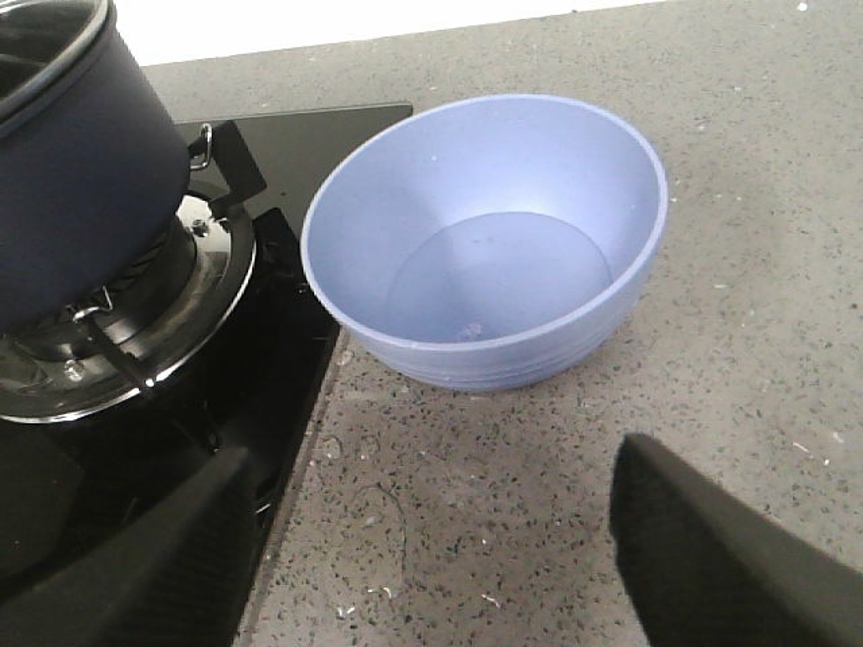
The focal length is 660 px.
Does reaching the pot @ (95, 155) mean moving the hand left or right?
Left!

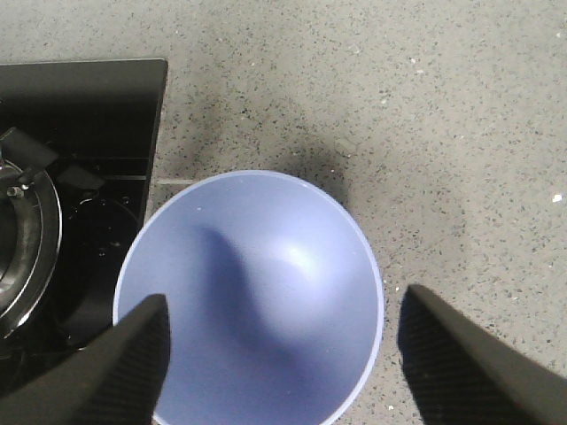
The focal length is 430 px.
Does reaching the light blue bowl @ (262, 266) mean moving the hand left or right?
Left!

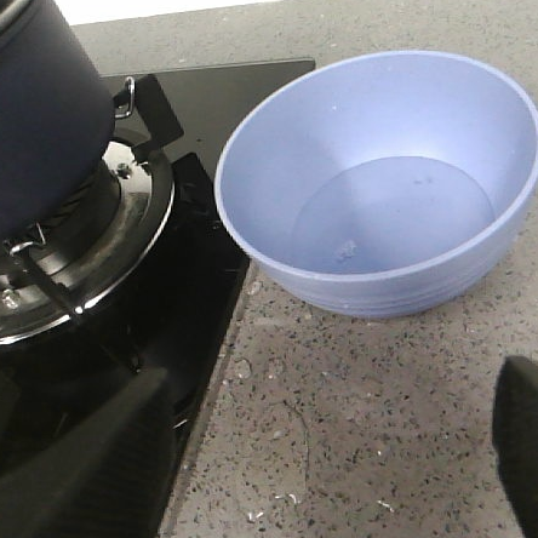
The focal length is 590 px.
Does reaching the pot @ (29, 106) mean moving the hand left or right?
Left!

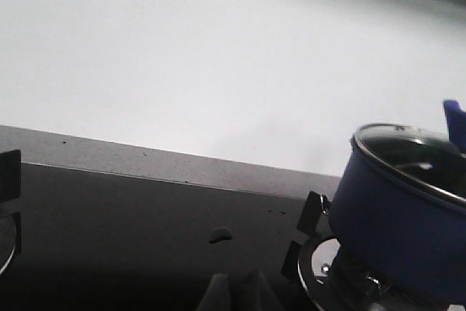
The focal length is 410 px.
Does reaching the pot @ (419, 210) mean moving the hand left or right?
Right!

